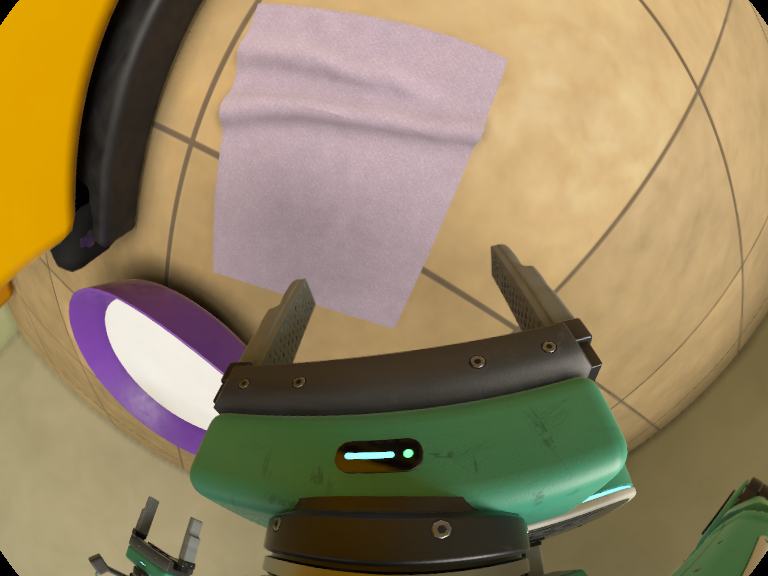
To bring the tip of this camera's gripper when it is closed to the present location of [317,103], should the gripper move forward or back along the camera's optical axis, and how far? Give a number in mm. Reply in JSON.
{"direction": "forward", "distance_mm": 66}

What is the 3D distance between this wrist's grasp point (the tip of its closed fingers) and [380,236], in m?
0.17

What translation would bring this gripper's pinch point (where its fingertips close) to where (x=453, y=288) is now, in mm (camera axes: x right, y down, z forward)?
(82, 8, 192)

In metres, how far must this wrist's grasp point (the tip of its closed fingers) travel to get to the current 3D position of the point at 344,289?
0.21

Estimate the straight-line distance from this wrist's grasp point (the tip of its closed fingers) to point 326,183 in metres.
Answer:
0.18

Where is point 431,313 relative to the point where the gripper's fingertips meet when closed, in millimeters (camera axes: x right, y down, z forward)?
(57, 42, 216)

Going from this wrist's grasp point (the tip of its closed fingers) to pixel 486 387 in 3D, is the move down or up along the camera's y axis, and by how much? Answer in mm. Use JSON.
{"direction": "down", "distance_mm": 31}

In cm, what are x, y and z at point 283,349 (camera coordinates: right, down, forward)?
(-4.8, 2.9, 12.6)

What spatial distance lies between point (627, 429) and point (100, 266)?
157.3 cm

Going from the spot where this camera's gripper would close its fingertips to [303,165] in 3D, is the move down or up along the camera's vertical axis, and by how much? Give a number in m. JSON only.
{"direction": "up", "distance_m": 0.127}

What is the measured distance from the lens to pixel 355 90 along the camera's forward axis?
23.3cm

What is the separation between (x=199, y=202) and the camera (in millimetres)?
302

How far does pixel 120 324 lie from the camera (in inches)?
13.51

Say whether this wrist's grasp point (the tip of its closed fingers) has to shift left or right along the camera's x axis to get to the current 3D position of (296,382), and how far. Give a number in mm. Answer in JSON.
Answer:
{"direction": "left", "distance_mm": 34}

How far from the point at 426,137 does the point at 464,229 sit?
11.5 centimetres

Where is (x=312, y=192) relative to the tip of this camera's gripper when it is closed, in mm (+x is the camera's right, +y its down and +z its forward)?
(-89, -100, 131)

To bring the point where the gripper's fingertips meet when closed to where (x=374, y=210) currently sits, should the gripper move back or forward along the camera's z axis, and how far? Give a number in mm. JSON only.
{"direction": "forward", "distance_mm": 141}

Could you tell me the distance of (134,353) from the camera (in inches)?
15.11

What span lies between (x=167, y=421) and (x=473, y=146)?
829 mm

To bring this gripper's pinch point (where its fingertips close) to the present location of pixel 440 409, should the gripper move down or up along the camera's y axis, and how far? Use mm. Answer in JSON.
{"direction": "down", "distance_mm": 35}
